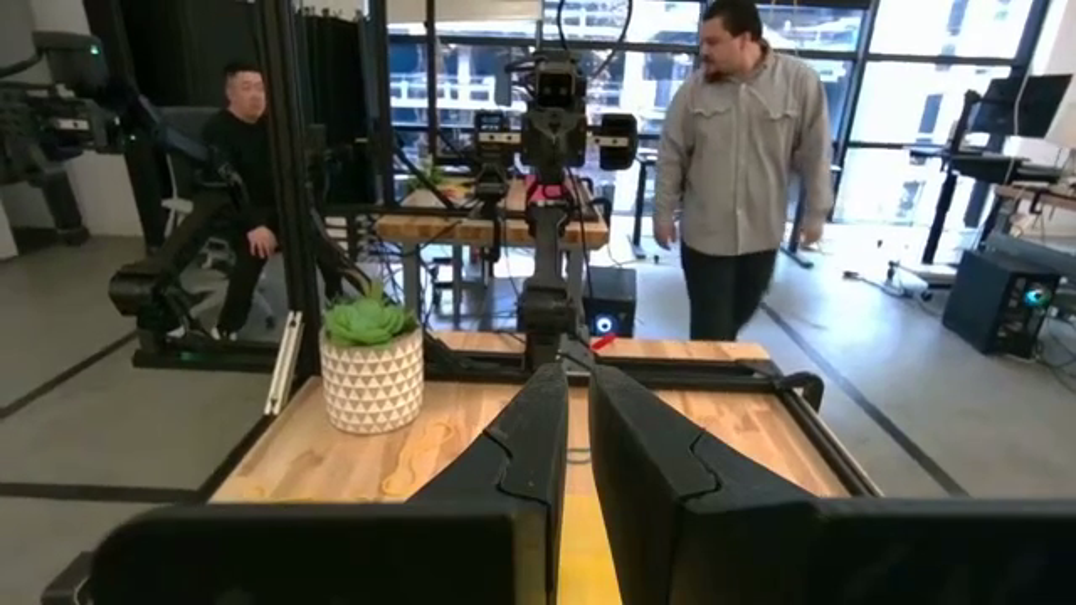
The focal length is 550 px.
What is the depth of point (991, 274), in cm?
319.2
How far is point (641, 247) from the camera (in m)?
4.438
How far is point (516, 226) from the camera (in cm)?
180.4
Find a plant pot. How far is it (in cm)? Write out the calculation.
Position in the image: (372, 375)
Edge pixels: (323, 386), (423, 380)
Span in pixels = sqrt((423 - 323)^2 + (386 - 380)^2) = 100 px
True span ≈ 12.5 cm
Distance = focal length * true span / span in pixels = 550 * 12.5 / 100 = 68.8 cm
